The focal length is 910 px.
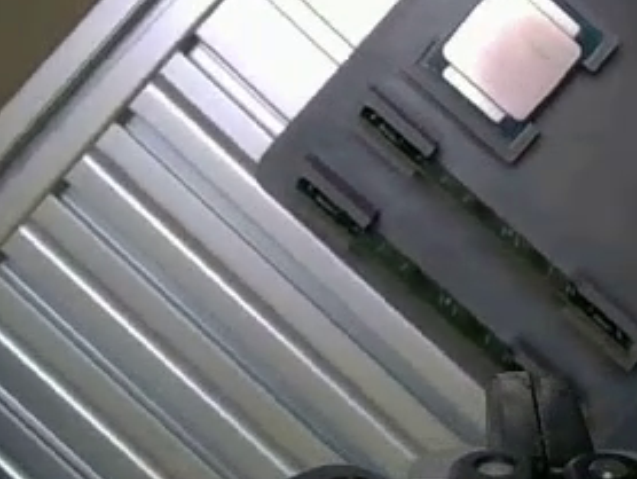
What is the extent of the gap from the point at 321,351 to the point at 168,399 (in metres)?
0.067

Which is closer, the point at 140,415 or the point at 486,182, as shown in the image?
the point at 486,182

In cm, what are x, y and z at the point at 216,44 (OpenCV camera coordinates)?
(-4.0, -7.9, 36.7)

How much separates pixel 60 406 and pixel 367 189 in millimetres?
158

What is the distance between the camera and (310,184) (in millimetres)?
344

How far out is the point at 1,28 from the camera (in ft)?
4.208

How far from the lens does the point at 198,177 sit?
378 mm

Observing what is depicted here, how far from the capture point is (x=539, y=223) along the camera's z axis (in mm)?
348

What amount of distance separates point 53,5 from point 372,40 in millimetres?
1019

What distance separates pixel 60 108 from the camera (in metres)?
0.383

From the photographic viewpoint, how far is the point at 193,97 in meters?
0.372

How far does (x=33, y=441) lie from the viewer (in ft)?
1.326

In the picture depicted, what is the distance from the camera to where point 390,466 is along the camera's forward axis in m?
0.380

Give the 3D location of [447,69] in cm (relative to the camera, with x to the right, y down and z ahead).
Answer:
(4.9, -6.4, 33.4)

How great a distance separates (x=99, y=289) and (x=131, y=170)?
0.051 metres

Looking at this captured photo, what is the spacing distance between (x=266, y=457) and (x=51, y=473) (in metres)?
0.090

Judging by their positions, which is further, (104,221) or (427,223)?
(104,221)

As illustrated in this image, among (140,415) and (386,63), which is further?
(140,415)

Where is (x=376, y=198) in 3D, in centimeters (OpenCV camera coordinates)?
(2.4, -1.7, 35.9)

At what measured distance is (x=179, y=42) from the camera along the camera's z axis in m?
0.370
